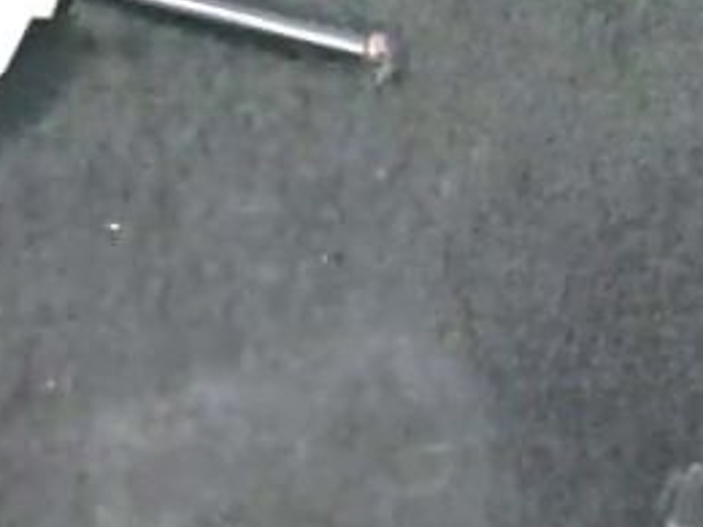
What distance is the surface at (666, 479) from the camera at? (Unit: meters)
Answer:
That's 0.152 m.
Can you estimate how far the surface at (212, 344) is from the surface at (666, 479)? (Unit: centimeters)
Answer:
Around 6.2 cm.
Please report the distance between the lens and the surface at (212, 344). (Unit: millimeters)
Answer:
Depth: 164 mm.
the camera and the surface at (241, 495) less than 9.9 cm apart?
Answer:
No
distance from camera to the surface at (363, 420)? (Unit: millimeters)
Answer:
160 mm.
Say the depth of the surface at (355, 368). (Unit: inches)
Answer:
6.3 in.
